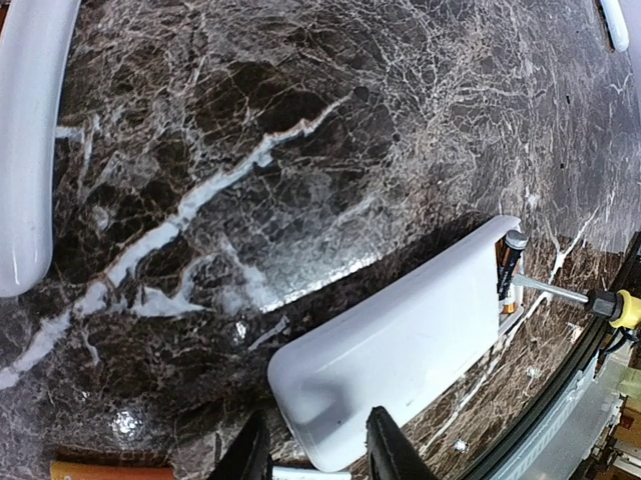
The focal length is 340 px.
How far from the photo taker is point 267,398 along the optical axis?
10.9 cm

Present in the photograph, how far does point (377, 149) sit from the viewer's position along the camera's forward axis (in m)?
0.115

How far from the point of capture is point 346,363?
0.088 metres

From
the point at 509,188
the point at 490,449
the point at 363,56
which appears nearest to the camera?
the point at 363,56

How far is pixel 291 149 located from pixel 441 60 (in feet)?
0.265

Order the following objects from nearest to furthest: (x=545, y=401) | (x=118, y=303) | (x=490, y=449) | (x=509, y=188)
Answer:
1. (x=118, y=303)
2. (x=509, y=188)
3. (x=490, y=449)
4. (x=545, y=401)

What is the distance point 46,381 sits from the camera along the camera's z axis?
0.247ft

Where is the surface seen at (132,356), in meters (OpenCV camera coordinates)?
(-0.052, 0.034, 0.087)

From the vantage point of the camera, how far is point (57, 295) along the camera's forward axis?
0.248 ft

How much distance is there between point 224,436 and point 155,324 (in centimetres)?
4.9

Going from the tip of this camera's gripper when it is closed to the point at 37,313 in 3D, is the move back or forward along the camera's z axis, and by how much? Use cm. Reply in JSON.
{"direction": "back", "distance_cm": 1.9}

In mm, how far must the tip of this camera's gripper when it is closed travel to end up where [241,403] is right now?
29

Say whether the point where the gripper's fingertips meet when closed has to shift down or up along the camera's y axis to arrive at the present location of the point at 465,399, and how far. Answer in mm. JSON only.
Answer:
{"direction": "down", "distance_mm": 35}

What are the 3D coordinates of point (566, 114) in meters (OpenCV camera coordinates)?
(0.180, -0.090, 0.186)

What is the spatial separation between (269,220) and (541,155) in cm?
17.0

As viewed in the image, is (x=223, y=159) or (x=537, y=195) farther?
(x=537, y=195)

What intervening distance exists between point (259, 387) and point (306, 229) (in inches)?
2.17

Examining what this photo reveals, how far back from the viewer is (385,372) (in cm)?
9.6

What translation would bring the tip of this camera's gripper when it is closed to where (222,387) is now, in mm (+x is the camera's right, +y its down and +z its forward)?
(-31, -7, 9)

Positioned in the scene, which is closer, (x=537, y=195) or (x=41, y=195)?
(x=41, y=195)

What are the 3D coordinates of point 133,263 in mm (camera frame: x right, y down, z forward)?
(-48, 6, 85)

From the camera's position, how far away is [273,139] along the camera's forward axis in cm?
9.8

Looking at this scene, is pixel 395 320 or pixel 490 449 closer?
pixel 395 320

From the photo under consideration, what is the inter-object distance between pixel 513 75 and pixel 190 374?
204 millimetres

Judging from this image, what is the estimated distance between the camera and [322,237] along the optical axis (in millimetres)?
110

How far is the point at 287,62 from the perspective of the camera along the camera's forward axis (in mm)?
96

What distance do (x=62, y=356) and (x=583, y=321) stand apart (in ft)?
1.243
